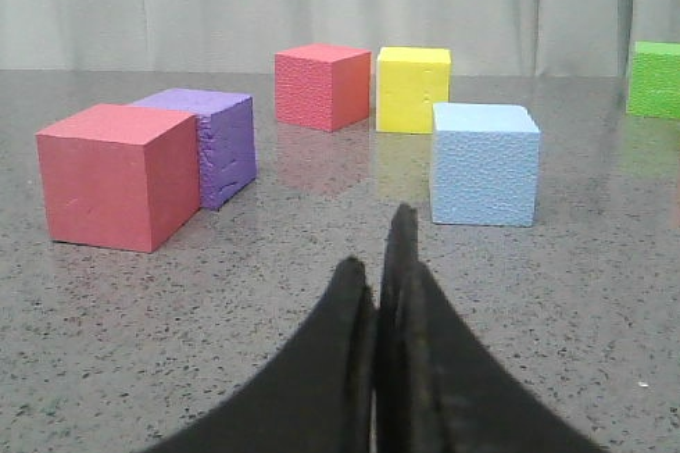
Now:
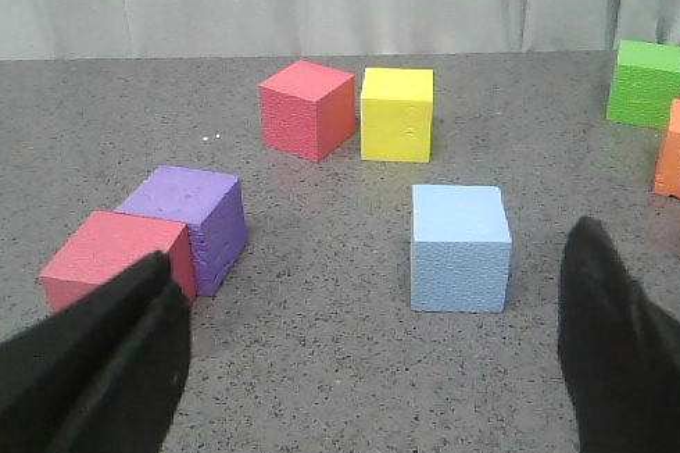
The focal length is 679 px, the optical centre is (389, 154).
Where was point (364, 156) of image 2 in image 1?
[379, 129]
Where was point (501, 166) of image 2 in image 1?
hidden
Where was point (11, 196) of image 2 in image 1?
[12, 145]
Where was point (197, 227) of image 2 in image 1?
[207, 118]
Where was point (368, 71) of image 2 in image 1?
[384, 49]
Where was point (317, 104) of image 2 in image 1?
[332, 66]
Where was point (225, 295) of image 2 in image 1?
[230, 209]
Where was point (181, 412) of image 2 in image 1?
[175, 283]
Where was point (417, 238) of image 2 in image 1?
[439, 128]
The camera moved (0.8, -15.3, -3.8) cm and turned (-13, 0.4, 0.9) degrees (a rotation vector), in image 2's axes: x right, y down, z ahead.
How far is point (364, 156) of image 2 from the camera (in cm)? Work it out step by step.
In image 1: (379, 129)
Lens distortion: small
Corrected for the turn = (379, 129) rotated by (13, -0.4, -0.9) degrees = (372, -29)
Disparity in y = -29 - 156 = -185 px
Pixels from centre = -29 - 154 = -183 px
Depth = (focal length × move down - pixels from centre × move ahead) / disparity = (679 × (-15.3) - (-183) × (-3.8)) / (-185) = (-10388.7 - 695.4) / (-185) = -11084.1 / (-185) = 59.9 cm
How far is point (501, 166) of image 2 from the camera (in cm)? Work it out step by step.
In image 1: hidden, so can't triangulate
Depth ≈ 58.9 cm
